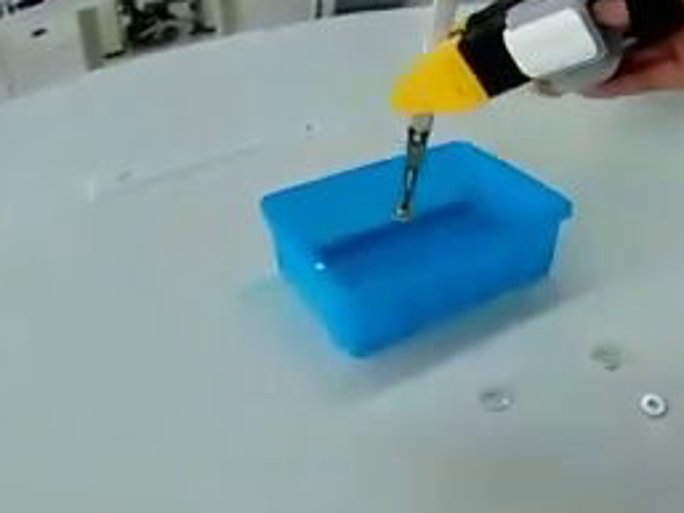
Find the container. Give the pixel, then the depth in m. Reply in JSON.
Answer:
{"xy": [459, 272], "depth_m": 0.320}

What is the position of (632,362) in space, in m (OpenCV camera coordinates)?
(0.167, 0.061, 0.292)

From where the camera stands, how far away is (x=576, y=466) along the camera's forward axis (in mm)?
242

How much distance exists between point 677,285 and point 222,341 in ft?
1.013

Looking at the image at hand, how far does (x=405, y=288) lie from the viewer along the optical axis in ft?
0.999

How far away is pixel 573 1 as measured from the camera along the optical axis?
6.54 inches

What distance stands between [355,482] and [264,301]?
5.89 inches

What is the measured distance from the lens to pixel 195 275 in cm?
40.0

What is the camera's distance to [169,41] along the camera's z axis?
4163mm

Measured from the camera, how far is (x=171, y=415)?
295 millimetres

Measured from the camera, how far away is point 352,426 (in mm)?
280

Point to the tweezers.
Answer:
(413,163)

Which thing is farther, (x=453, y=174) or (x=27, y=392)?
(x=453, y=174)

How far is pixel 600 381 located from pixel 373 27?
0.867m

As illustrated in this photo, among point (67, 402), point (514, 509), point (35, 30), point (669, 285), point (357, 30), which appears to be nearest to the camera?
point (514, 509)

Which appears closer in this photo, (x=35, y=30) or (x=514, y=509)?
(x=514, y=509)

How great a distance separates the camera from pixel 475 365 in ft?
1.004

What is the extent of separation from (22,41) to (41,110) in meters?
1.760

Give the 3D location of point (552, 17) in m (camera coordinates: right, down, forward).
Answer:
(0.069, -0.084, 0.172)
